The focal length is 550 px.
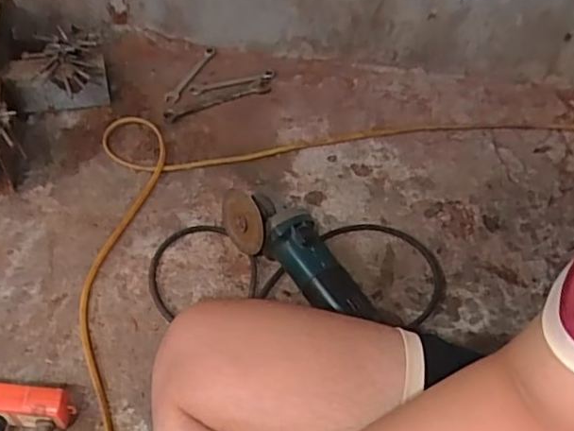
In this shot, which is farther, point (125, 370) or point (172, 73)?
point (172, 73)

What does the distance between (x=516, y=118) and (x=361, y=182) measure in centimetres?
29.0

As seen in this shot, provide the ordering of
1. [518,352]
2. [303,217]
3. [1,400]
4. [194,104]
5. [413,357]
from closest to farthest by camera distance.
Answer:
1. [518,352]
2. [413,357]
3. [1,400]
4. [303,217]
5. [194,104]

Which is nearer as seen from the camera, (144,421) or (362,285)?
(144,421)

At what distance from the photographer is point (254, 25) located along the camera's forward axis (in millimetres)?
1027

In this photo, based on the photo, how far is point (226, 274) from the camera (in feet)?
2.546

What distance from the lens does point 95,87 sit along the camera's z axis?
0.834 metres

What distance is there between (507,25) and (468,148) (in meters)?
0.195

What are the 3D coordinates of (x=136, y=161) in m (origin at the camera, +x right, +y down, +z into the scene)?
(-0.237, -0.085, 0.856)

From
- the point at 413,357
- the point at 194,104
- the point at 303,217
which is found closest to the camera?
the point at 413,357

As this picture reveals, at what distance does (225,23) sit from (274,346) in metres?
0.677

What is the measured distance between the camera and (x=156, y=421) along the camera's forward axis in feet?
1.681

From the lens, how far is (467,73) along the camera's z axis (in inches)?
39.55

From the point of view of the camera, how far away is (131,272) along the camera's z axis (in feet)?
2.481

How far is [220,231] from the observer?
32.07 inches

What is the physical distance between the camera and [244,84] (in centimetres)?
97.3

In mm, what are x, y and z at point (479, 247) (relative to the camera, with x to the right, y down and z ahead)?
(271, 49, 837)

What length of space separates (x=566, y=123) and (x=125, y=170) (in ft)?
2.329

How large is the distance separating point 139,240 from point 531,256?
1.842 feet

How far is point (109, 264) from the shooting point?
755 mm

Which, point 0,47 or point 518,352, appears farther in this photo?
point 0,47

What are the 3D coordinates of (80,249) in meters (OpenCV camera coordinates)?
(-0.295, 0.048, 0.758)

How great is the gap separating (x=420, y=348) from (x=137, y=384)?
1.176ft
